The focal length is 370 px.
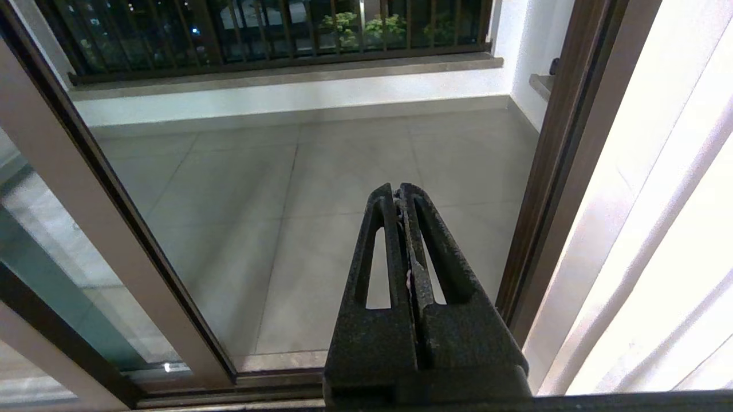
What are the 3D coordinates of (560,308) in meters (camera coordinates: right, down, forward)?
(0.279, 0.146, 0.527)

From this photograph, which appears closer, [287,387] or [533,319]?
[533,319]

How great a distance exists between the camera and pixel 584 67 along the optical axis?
385 mm

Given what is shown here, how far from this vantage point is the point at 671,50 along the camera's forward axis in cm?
29.9

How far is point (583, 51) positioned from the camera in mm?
380

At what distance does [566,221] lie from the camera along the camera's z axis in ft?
1.524

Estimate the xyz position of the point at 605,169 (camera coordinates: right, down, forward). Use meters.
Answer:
(0.255, -0.041, 0.391)

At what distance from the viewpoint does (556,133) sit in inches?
17.86

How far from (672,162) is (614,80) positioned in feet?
0.310

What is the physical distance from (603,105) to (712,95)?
0.097m

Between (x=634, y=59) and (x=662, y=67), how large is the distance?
2.6cm

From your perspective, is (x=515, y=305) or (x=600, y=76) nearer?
(x=600, y=76)

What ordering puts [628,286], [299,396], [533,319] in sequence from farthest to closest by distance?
[299,396] > [533,319] > [628,286]

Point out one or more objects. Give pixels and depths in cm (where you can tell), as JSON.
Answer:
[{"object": "door", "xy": [75, 177]}, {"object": "pale curtain", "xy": [659, 229], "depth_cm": 34.5}]

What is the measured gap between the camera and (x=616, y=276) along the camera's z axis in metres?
0.411

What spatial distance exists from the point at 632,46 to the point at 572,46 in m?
0.078

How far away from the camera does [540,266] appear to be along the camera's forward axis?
545 mm

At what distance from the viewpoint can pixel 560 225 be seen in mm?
476
